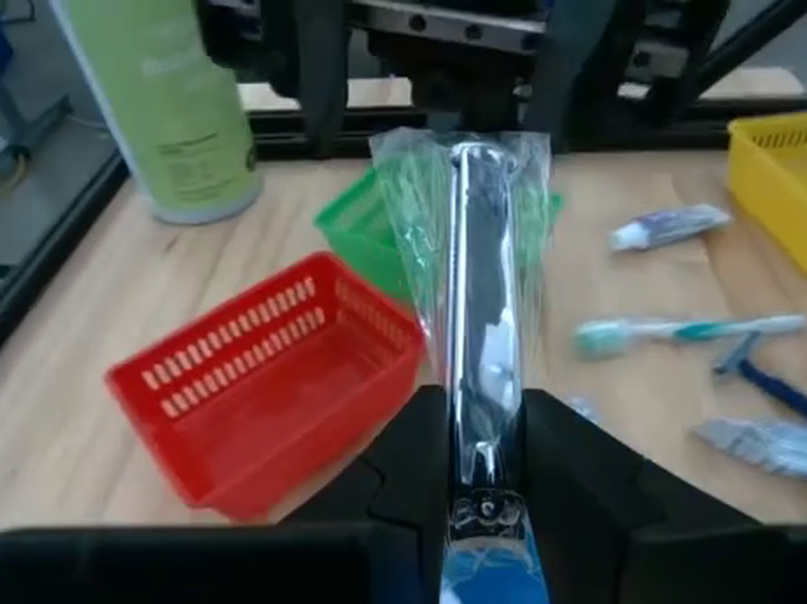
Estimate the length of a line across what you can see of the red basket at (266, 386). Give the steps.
Physical size ≈ 11.5 cm
Edges: (230, 302), (328, 463)
Size in the image = √((328 - 230)² + (463 - 302)²) = 188 px
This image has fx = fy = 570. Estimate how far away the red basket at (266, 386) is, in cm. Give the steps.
Depth = focal length · physical size / size in the image = 570 · 11.5 / 188 = 34.9 cm
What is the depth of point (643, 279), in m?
0.428
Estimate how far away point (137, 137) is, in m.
0.441
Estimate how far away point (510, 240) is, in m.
0.111
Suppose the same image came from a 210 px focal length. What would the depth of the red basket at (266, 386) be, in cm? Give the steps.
Depth = focal length · physical size / size in the image = 210 · 11.5 / 188 = 12.8 cm
